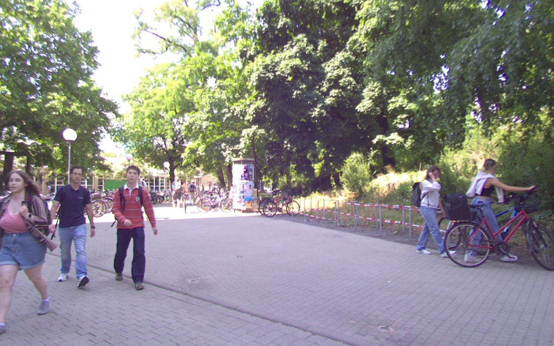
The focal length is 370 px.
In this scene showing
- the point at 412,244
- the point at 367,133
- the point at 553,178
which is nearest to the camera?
the point at 412,244

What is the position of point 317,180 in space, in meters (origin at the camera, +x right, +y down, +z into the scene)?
(2.49, 0.47, 23.16)

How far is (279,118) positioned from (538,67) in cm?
1349

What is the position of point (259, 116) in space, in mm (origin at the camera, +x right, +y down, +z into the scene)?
(-899, -2862, 19390)

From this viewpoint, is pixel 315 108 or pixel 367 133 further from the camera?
pixel 367 133

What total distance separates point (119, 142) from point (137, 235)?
37166mm

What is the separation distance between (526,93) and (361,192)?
860 centimetres

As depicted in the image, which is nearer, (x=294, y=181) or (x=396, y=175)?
(x=396, y=175)

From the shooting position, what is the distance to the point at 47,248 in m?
8.51

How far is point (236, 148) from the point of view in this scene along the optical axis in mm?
20406

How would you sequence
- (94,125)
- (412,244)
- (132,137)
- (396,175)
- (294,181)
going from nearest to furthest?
(412,244)
(396,175)
(94,125)
(294,181)
(132,137)

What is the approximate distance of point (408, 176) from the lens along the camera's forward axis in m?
15.9

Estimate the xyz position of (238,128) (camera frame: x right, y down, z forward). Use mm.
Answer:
(-2523, -2840, 24470)

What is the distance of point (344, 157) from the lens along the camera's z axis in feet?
61.2

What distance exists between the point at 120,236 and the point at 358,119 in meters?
12.4

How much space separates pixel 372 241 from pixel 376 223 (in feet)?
10.5

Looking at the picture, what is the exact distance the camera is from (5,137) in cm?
3047

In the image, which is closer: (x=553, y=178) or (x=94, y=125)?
(x=553, y=178)

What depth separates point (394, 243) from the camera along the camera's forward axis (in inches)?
342

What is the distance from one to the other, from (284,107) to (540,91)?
38.9 ft

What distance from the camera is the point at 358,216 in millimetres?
12475

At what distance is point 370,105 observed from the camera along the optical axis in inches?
649

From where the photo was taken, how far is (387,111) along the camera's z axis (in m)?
17.6
